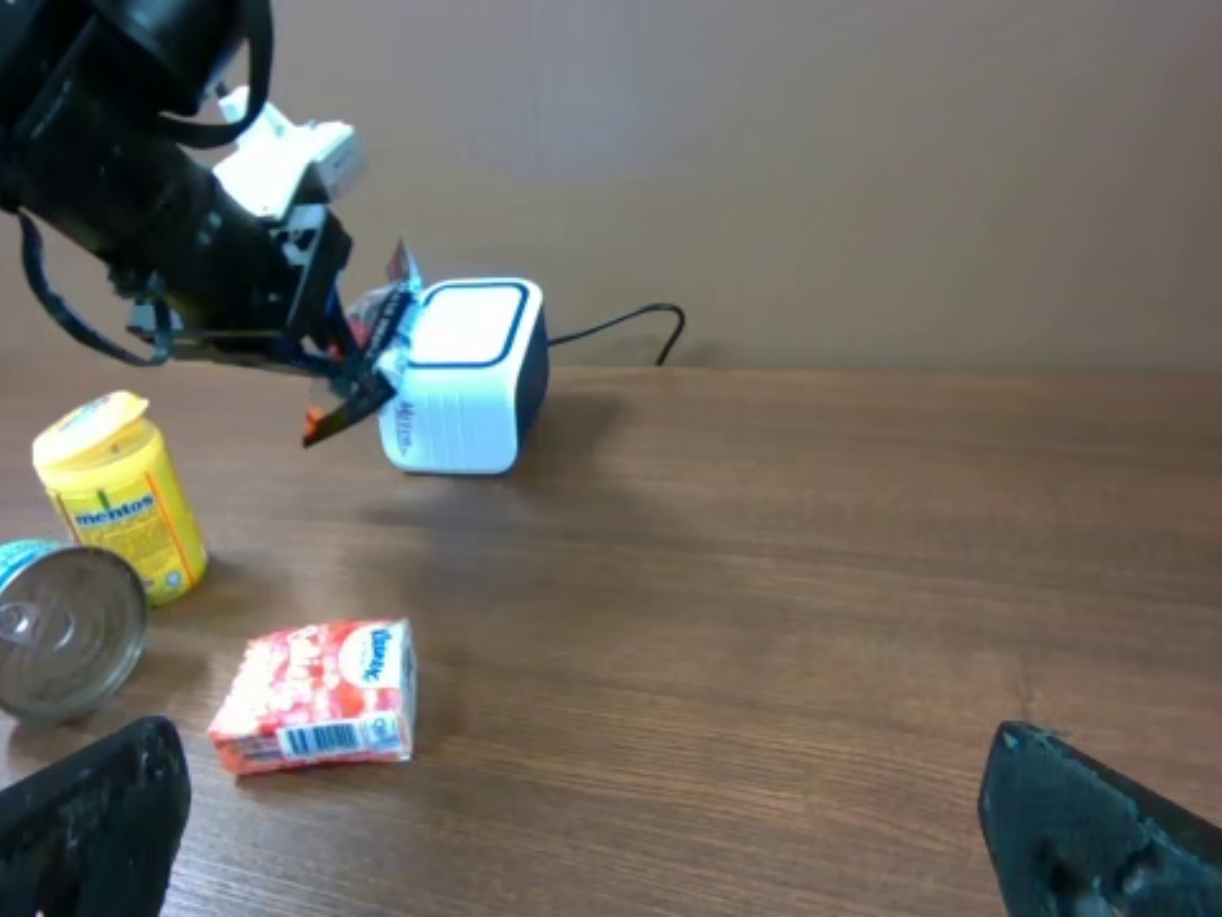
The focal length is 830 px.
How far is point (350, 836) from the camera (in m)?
0.292
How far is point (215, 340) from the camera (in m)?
0.376
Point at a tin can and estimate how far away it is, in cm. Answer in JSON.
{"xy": [42, 610], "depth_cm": 33.7}
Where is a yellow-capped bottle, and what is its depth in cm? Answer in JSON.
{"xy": [103, 467], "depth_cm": 38.1}
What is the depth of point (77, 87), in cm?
28.6
